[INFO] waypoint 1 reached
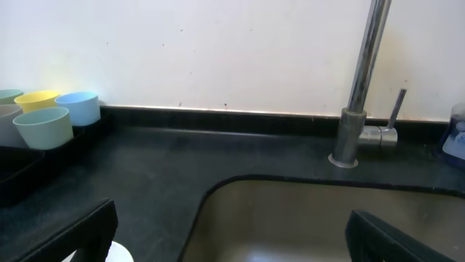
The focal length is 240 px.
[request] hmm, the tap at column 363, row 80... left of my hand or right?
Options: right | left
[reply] right
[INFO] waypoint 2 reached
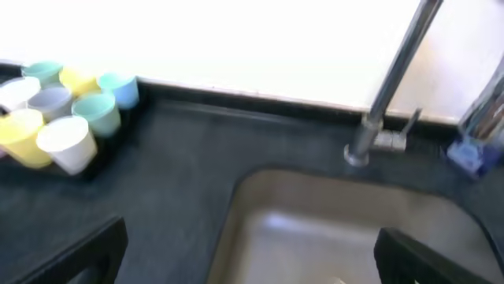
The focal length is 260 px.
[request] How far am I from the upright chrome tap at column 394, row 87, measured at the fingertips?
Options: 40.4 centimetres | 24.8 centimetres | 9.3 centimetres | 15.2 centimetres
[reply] 40.4 centimetres
